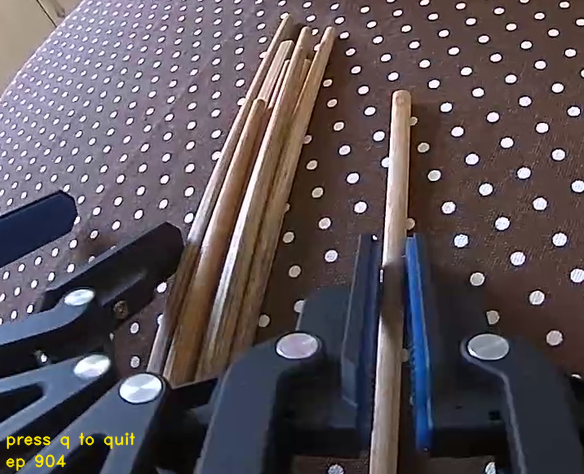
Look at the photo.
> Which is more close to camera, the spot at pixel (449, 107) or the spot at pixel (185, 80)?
The spot at pixel (449, 107) is closest.
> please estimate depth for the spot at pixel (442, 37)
Around 6.7 inches.
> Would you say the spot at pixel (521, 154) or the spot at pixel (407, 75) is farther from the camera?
The spot at pixel (407, 75) is deeper.
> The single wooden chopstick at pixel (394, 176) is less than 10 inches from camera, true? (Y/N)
Y
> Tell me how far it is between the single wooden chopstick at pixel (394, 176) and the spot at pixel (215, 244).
2.3 inches
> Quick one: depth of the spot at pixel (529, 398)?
The depth is 2.6 inches.
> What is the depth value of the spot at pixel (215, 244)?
Somewhere near 6.0 inches.
